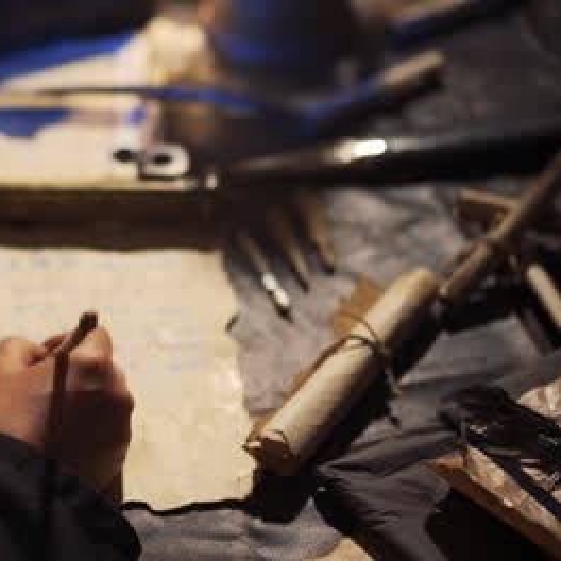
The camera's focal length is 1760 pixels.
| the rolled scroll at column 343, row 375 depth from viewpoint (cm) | 98.9 |
